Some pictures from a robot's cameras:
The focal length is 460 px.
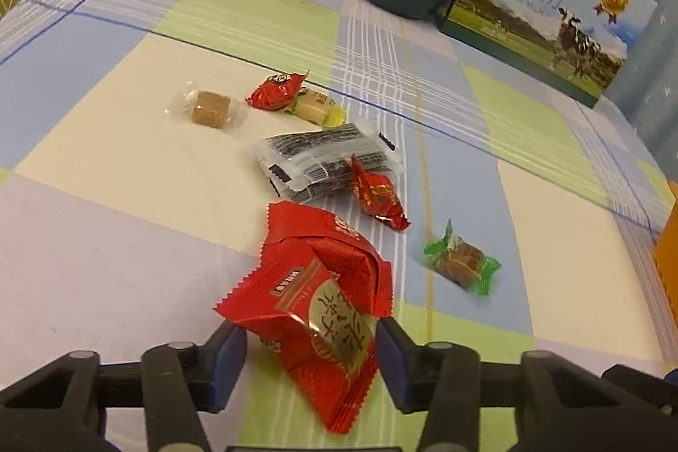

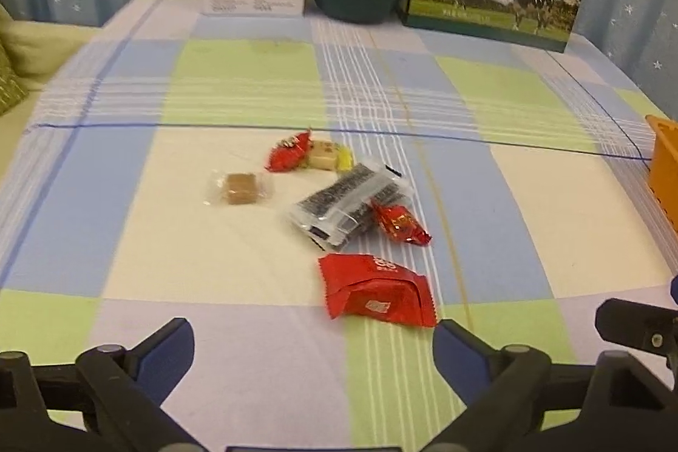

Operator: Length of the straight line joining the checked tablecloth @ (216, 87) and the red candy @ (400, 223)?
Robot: approx. 23.8 centimetres
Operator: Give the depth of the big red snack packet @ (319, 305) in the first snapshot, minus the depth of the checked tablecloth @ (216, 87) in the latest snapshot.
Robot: -25.9 centimetres
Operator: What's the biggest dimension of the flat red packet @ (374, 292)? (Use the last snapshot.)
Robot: approx. 6.5 centimetres
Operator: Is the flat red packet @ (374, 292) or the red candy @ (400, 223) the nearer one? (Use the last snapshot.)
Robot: the flat red packet
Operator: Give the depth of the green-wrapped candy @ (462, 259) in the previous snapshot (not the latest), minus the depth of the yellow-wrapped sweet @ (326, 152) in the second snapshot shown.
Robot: -10.9 centimetres
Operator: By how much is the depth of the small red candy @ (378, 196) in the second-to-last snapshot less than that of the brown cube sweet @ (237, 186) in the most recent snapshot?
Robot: 7.8 centimetres
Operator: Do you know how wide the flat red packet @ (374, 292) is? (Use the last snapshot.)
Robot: approx. 3.4 centimetres
